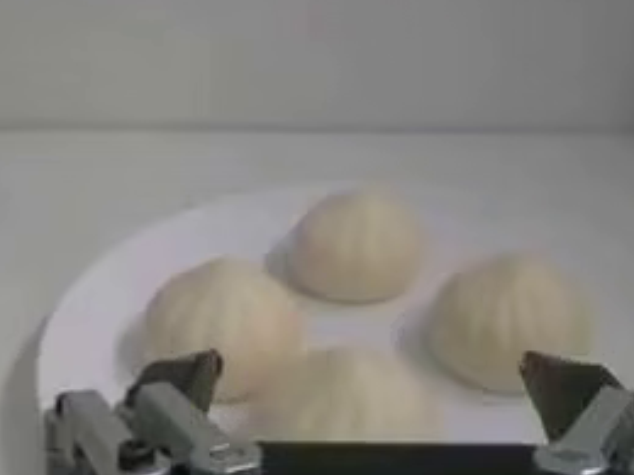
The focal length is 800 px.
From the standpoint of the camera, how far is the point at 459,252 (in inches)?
19.94

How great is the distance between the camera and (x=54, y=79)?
2.230ft

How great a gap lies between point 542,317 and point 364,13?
374 mm

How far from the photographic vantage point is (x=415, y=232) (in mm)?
472

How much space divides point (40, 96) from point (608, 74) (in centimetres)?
49.9

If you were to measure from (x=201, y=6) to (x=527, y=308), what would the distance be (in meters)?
0.410

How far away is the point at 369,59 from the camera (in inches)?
26.80

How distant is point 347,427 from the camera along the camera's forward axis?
0.311 meters

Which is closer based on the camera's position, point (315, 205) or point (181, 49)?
point (315, 205)

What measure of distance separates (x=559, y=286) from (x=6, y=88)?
50.9cm

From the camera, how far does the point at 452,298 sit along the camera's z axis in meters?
0.393

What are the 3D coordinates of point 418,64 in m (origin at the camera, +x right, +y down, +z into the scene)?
(0.089, -0.151, 0.684)

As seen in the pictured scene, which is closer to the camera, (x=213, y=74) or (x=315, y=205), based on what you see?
(x=315, y=205)

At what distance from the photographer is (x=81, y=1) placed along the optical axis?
64.9 cm

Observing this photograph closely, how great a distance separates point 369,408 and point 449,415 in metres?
0.071

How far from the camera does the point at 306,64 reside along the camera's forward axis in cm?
68.0

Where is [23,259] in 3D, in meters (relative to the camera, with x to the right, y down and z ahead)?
(-0.184, 0.013, 0.508)

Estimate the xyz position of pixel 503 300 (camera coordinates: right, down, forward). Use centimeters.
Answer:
(8.7, 2.9, 37.4)

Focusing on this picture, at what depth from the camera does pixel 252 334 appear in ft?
1.238

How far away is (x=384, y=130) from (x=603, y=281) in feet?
0.977
